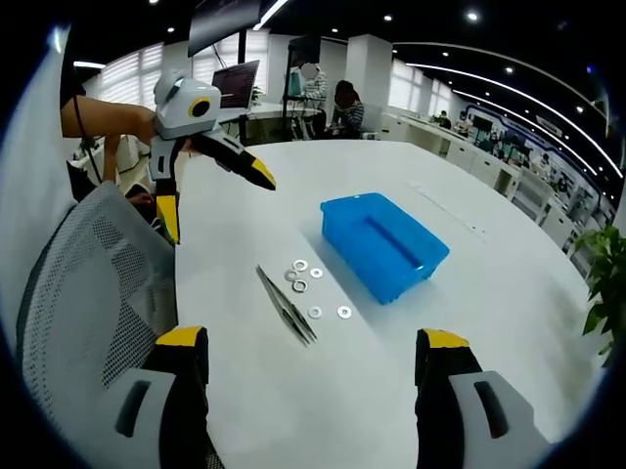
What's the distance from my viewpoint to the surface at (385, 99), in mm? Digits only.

3592

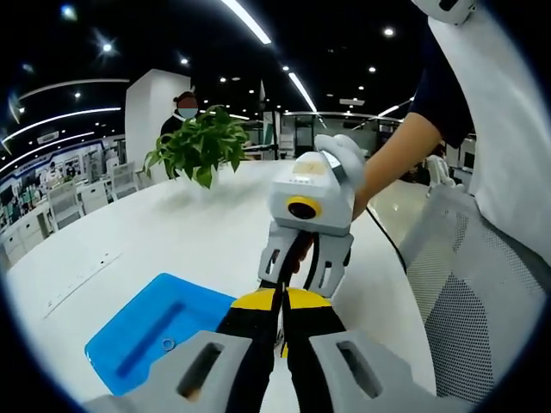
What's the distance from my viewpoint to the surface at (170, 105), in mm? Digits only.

2490

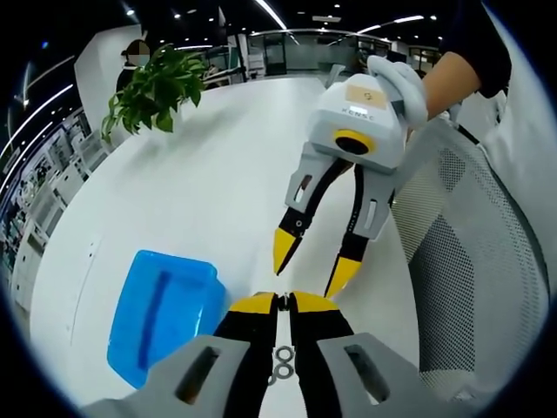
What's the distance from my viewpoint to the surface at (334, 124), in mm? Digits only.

96

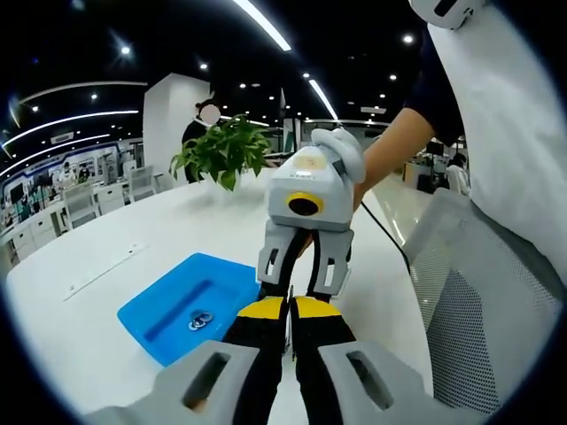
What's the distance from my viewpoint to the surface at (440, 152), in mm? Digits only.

3826

